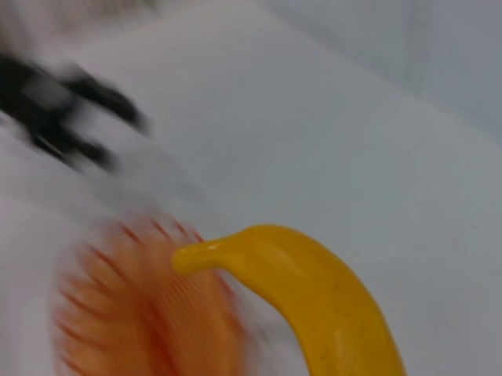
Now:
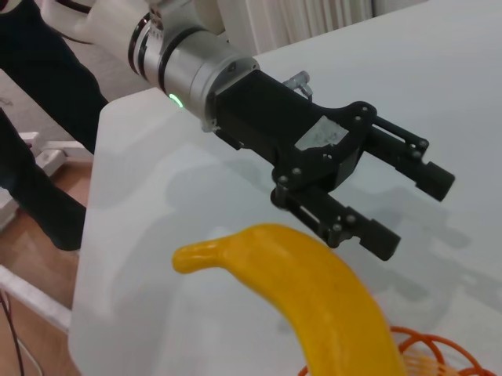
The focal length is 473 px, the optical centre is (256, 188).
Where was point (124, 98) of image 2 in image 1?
out of view
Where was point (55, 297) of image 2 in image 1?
out of view
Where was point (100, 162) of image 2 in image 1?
out of view
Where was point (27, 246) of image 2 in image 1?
out of view
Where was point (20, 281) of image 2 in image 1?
out of view
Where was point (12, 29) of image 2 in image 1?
out of view
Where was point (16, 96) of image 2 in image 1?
out of view
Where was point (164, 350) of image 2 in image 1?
out of view
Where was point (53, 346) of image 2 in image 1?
out of view
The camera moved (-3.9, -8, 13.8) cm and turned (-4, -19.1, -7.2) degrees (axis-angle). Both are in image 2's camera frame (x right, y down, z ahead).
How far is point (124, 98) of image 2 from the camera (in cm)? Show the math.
Same point in image 1: out of view, so can't triangulate
Depth by eye: about 68.9 cm
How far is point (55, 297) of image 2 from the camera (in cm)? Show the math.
Same point in image 1: out of view, so can't triangulate
Depth by eye: about 153.6 cm
